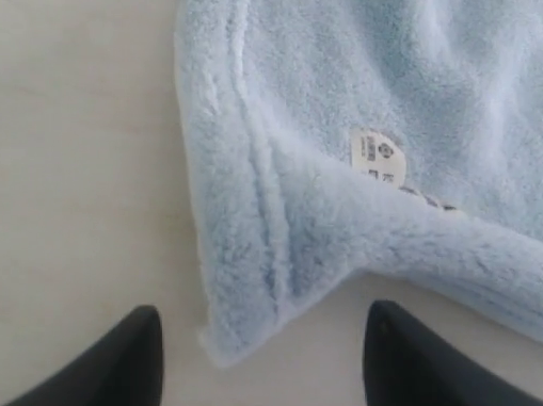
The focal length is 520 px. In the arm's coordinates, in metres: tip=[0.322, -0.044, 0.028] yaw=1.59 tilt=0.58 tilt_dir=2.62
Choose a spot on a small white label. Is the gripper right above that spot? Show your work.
Small white label: pixel (379, 158)
Going straight down, the gripper lands at: (232, 351)
Offset right in the picture ≈ 0.054 m
Offset up in the picture ≈ 0.064 m
Picture right, in the arm's axes = (cos(yaw), sin(yaw)) = (cos(1.59), sin(1.59)) = (-0.019, 1.000)
Picture up, in the arm's axes = (-sin(yaw), cos(yaw)) = (-1.000, -0.019)
Move = offset right × picture right + offset up × picture up = 0.054 × (-0.019, 1.000) + 0.064 × (-1.000, -0.019) = (-0.065, 0.053) m
Target = tip + move = (0.322, -0.044) + (-0.065, 0.053) = (0.257, 0.009) m
Distance to move = √((-0.065)² + 0.053²) = 0.084 m
Lined up (within 0.02 m)? 0.084 ≥ 0.02, so no
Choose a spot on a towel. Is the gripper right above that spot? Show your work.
Towel: pixel (414, 137)
Going straight down, the gripper lands at: (232, 351)
Offset right in the picture ≈ 0.069 m
Offset up in the picture ≈ 0.073 m
Picture right, in the arm's axes = (cos(yaw), sin(yaw)) = (cos(1.59), sin(1.59)) = (-0.019, 1.000)
Picture up, in the arm's axes = (-sin(yaw), cos(yaw)) = (-1.000, -0.019)
Move = offset right × picture right + offset up × picture up = 0.069 × (-0.019, 1.000) + 0.073 × (-1.000, -0.019) = (-0.074, 0.068) m
Target = tip + move = (0.322, -0.044) + (-0.074, 0.068) = (0.248, 0.024) m
Distance to move = √((-0.074)² + 0.068²) = 0.100 m
Lined up (within 0.02 m)? 0.100 ≥ 0.02, so no
